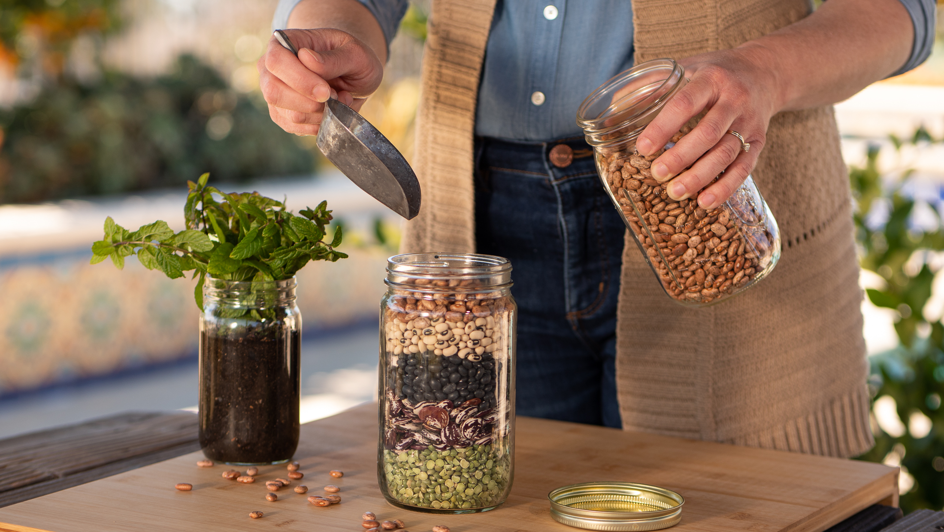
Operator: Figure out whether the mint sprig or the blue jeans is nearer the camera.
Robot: The mint sprig
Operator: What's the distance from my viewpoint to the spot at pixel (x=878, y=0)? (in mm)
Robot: Roughly 1179 mm
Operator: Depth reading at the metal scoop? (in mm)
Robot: Roughly 1027 mm
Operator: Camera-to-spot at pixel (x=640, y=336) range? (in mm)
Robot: Roughly 1276 mm
